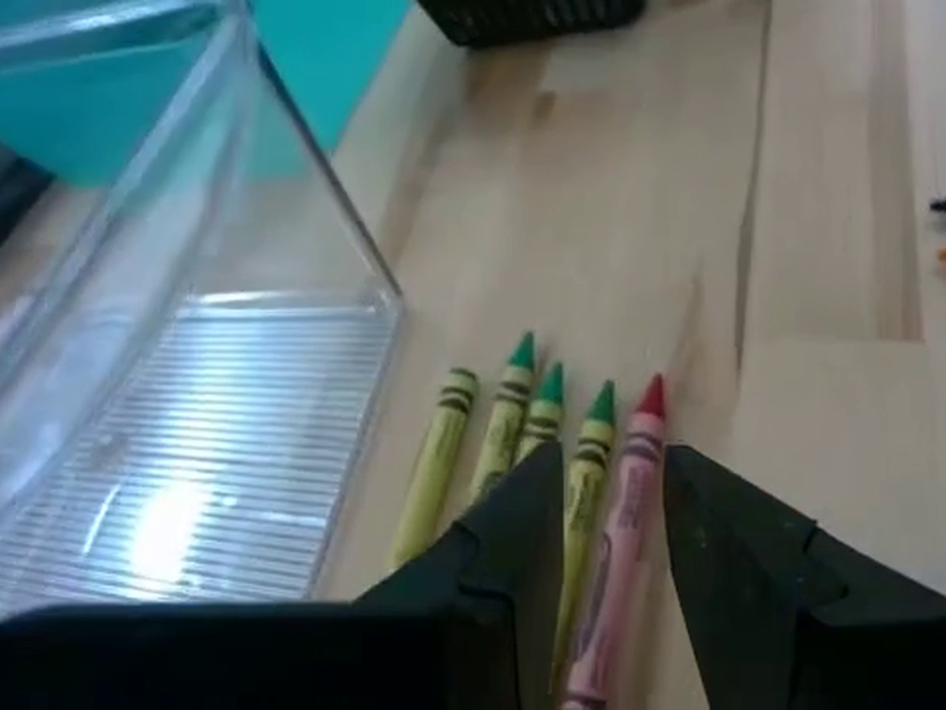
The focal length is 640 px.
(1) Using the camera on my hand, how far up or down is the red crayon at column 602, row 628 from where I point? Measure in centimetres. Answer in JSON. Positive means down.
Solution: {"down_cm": 4.9}
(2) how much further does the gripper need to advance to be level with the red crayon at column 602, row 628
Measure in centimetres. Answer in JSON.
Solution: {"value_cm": 1.7}
